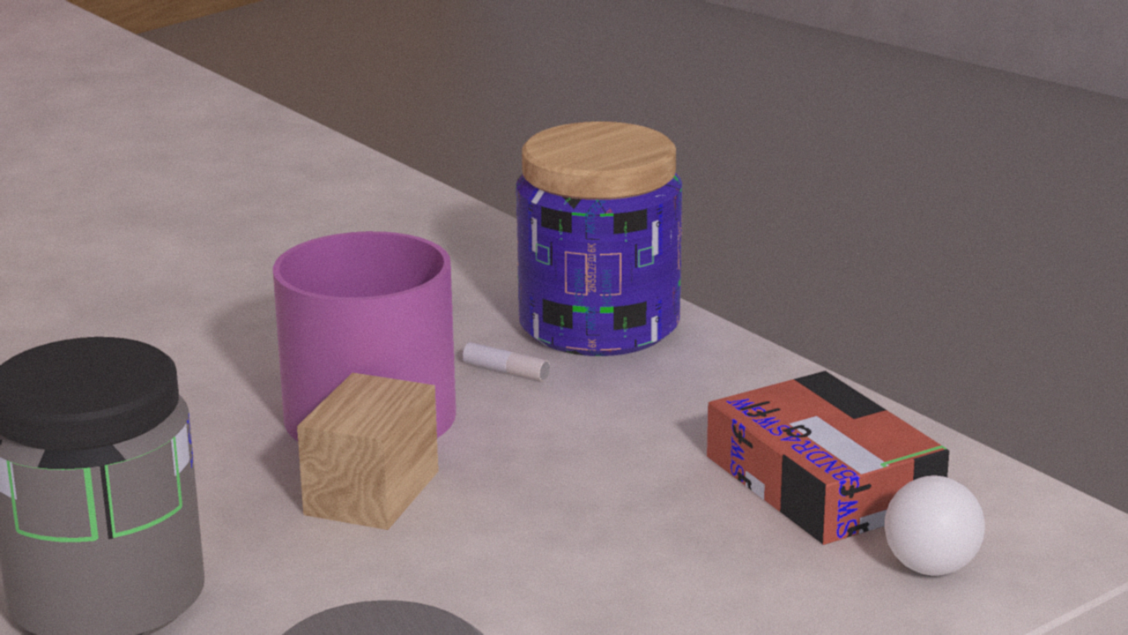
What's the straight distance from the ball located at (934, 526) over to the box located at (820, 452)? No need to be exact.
Approximately 0.07m.
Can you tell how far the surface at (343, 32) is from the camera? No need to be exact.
Approximately 4.01m.
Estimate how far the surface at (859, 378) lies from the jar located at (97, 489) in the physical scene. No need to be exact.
Approximately 1.91m.
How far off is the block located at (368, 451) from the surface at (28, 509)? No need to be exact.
Approximately 0.15m.
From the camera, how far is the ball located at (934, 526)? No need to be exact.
Approximately 0.82m.
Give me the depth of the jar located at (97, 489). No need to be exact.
Approximately 0.76m.
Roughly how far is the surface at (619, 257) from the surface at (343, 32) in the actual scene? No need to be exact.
Approximately 3.08m.
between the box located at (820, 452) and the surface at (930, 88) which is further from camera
The surface at (930, 88).
